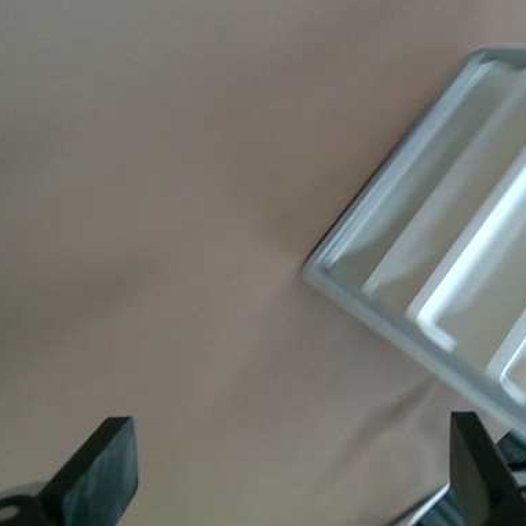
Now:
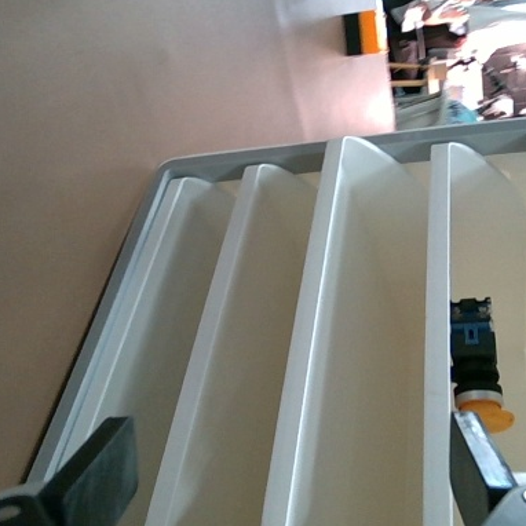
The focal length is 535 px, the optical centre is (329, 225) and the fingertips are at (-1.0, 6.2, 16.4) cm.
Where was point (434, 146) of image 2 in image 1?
out of view
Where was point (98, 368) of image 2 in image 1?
[381, 186]
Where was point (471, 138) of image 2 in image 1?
out of view
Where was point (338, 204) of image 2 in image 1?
out of view
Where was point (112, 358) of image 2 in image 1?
[391, 182]
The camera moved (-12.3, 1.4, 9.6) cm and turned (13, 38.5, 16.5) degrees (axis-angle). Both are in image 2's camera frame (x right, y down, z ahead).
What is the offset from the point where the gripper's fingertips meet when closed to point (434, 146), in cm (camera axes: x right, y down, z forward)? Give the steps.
Same point in image 1: out of view, so can't triangulate
Depth ≈ 34.3 cm
Right of the camera = (x − centre x) × depth / focal length = (434 − 329) × 34.3 / 535 = 6.7 cm
Down from the camera = (y − centre y) × depth / focal length = (146 − 225) × 34.3 / 535 = -5.1 cm
Offset = (right, down, depth) − fingertips = (6.7, -5.1, 34.3) − (-1.0, 6.2, 16.4) = (7.7, -11.3, 17.9) cm
Between the fingers? no
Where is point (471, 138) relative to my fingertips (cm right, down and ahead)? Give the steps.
Same point in image 1: out of view, so can't triangulate
Depth ≈ 34.6 cm
Right of the camera = (x − centre x) × depth / focal length = (471 − 329) × 34.6 / 535 = 9.2 cm
Down from the camera = (y − centre y) × depth / focal length = (138 − 225) × 34.6 / 535 = -5.6 cm
Offset = (right, down, depth) − fingertips = (9.2, -5.6, 34.6) − (-1.0, 6.2, 16.4) = (10.2, -11.8, 18.2) cm
Between the fingers? no
